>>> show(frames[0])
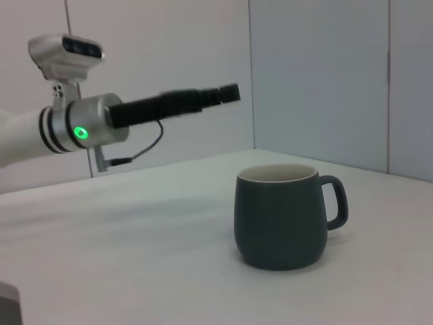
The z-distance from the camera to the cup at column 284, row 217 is 15.1 inches.
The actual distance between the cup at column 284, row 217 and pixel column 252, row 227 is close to 1.3 inches.
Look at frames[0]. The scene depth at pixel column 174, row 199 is 26.0 inches.
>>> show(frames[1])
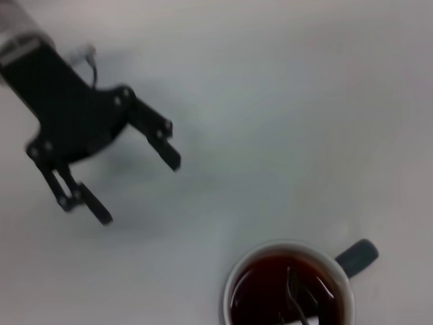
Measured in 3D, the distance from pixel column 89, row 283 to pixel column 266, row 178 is 6.9 inches.
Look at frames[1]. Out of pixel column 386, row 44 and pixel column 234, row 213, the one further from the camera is pixel column 386, row 44.
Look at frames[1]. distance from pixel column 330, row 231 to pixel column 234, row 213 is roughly 3.3 inches
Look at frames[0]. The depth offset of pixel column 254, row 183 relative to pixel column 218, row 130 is -24.6 inches.
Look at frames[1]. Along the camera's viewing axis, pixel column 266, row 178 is 14.7 inches out.
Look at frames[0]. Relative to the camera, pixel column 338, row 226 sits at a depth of 17.8 inches.
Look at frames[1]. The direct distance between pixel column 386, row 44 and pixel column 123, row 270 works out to 13.3 inches.
